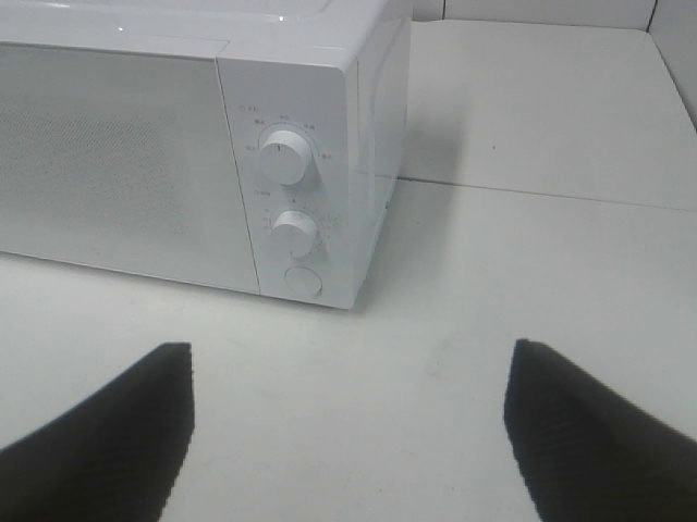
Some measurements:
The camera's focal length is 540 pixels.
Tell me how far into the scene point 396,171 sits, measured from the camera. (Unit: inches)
26.2in.
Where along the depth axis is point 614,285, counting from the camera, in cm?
55.2cm.
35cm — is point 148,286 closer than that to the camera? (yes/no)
No.
